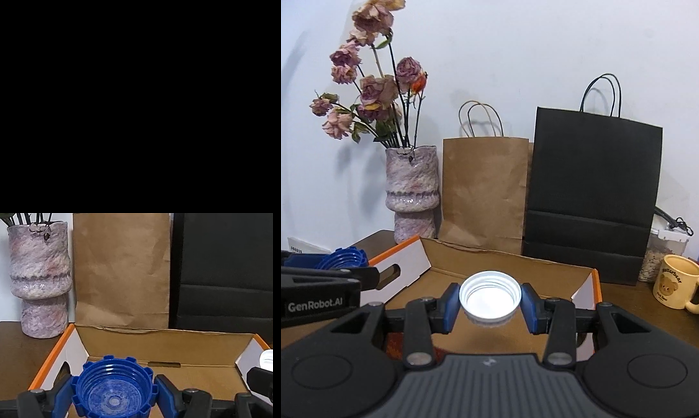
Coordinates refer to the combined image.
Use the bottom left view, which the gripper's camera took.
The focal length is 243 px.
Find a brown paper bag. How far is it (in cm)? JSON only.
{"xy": [122, 269], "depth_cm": 48.9}
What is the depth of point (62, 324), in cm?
52.0
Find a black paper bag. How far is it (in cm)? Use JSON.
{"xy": [230, 262], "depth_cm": 43.1}
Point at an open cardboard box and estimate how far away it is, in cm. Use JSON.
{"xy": [181, 346], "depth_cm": 40.4}
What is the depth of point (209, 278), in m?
0.45
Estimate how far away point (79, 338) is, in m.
0.41
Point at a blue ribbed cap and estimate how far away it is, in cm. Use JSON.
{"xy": [114, 393], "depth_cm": 14.2}
